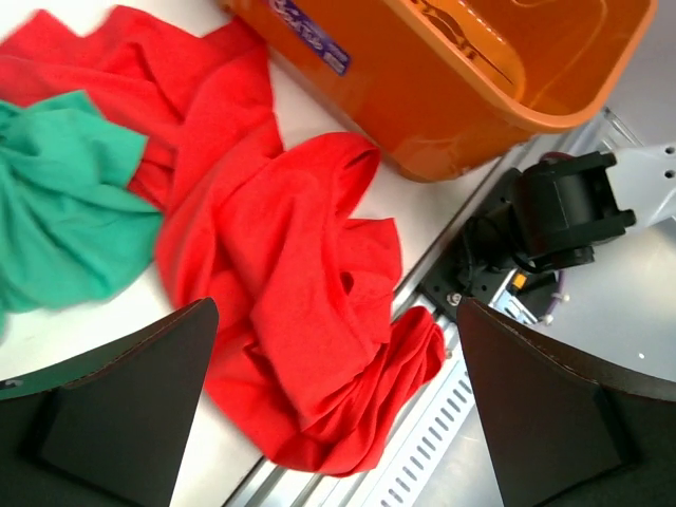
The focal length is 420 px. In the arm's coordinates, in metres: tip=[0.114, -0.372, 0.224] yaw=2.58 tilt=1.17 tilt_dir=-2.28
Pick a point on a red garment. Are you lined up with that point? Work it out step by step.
Red garment: at (313, 374)
Where the gripper would land if lowered vertically: (269, 338)
Error right in the picture ≈ 0.034 m
Error up in the picture ≈ -0.024 m
Picture right, in the arm's axes = (cos(yaw), sin(yaw)) = (cos(2.58), sin(2.58)) = (-0.846, 0.533)
Picture up, in the arm's axes = (-sin(yaw), cos(yaw)) = (-0.533, -0.846)
Move = error right × picture right + error up × picture up = 0.034 × (-0.846, 0.533) + (-0.024) × (-0.533, -0.846) = (-0.016, 0.038) m
New position = tip + move = (0.114, -0.372) + (-0.016, 0.038) = (0.098, -0.334) m
Distance to move = √((-0.016)² + 0.038²) = 0.041 m
Lined up (within 0.02 m)? 0.041 ≥ 0.02, so no
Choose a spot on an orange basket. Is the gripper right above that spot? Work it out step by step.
Orange basket: at (451, 81)
Where the gripper would land if lowered vertically: (269, 338)
Error right in the picture ≈ 0.110 m
Error up in the picture ≈ 0.177 m
Picture right, in the arm's axes = (cos(yaw), sin(yaw)) = (cos(2.58), sin(2.58)) = (-0.846, 0.533)
Picture up, in the arm's axes = (-sin(yaw), cos(yaw)) = (-0.533, -0.846)
Move = error right × picture right + error up × picture up = 0.110 × (-0.846, 0.533) + 0.177 × (-0.533, -0.846) = (-0.187, -0.091) m
New position = tip + move = (0.114, -0.372) + (-0.187, -0.091) = (-0.073, -0.463) m
Distance to move = √((-0.187)² + (-0.091)²) = 0.208 m
Lined up (within 0.02 m)? 0.208 ≥ 0.02, so no
